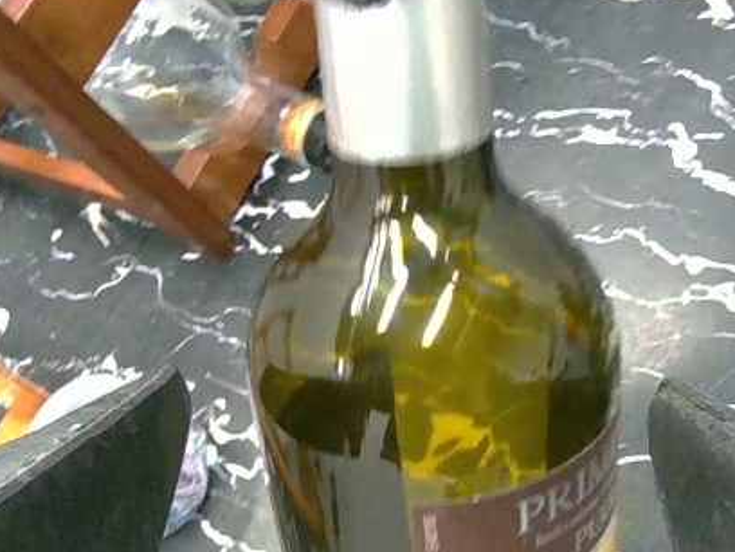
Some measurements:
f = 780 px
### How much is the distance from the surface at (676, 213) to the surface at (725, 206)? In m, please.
Approximately 0.020 meters

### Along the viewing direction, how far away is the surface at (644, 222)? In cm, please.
Approximately 32.9 centimeters

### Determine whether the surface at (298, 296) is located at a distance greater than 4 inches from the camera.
Yes

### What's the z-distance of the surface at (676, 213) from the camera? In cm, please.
Approximately 32.6 centimeters

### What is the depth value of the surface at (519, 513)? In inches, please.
Approximately 5.0 inches

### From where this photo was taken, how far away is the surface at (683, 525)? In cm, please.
Approximately 12.5 centimeters

